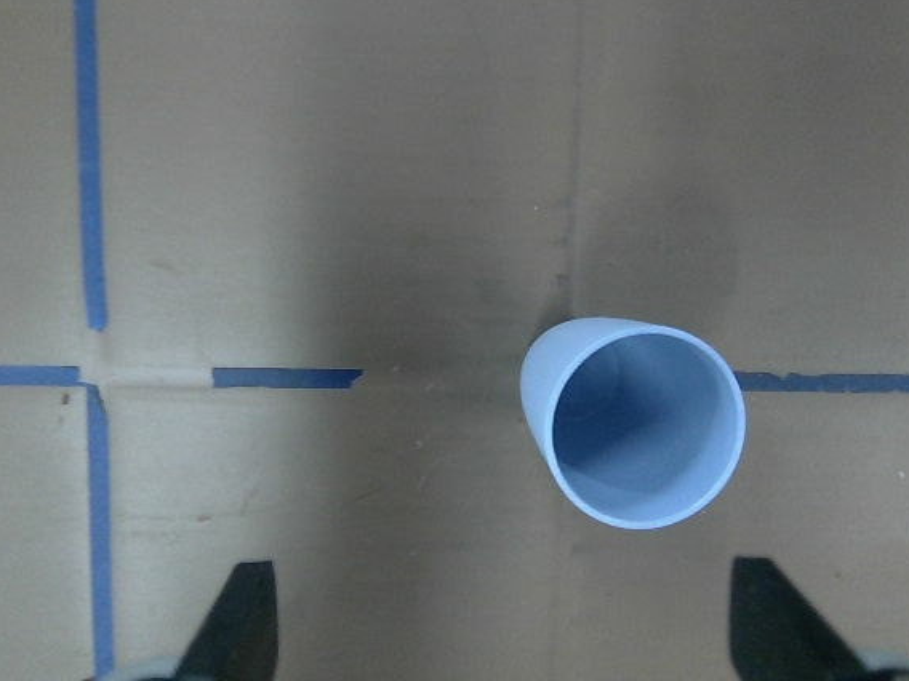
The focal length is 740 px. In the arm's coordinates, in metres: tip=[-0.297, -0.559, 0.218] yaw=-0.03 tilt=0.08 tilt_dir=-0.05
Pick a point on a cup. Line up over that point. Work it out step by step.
Cup: at (631, 402)
Going straight down, the gripper lands at: (439, 368)
Error right in the picture ≈ 0.095 m
Error up in the picture ≈ -0.016 m
Picture right, in the arm's axes = (cos(yaw), sin(yaw)) = (cos(-0.03), sin(-0.03)) = (1.000, -0.030)
Picture up, in the arm's axes = (-sin(yaw), cos(yaw)) = (0.030, 1.000)
Move = error right × picture right + error up × picture up = 0.095 × (1.000, -0.030) + (-0.016) × (0.030, 1.000) = (0.095, -0.019) m
Goal = tip + move = (-0.297, -0.559) + (0.095, -0.019) = (-0.202, -0.578) m
Length of the move = √(0.095² + (-0.019)²) = 0.097 m
Lined up already (within 0.02 m)? 0.097 ≥ 0.02, so no
